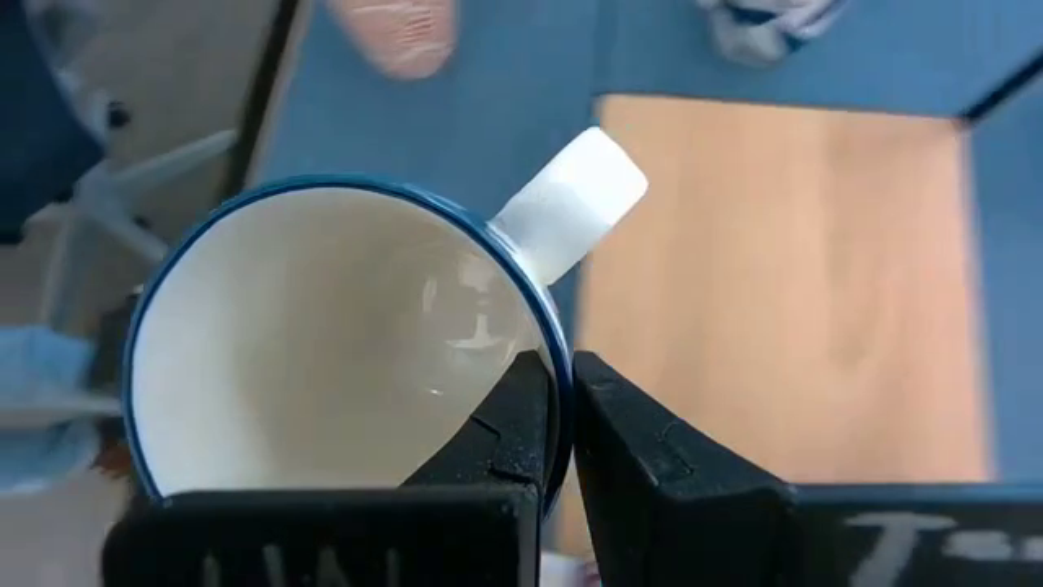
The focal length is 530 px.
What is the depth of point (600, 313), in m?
0.272
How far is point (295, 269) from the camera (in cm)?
11.5
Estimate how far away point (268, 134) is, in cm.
35.5
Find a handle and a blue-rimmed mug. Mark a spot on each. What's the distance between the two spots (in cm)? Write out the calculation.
Handle: at (584, 189), depth ≈ 13.4 cm
Blue-rimmed mug: at (346, 307), depth ≈ 12.6 cm
Gap across the image ≈ 6.5 cm
Depth gap = 13.4 − 12.6 = 0.8 cm
Total distance = √(gap across the image² + depth gap²) = √(6.5² + 0.8²) = 6.5 cm
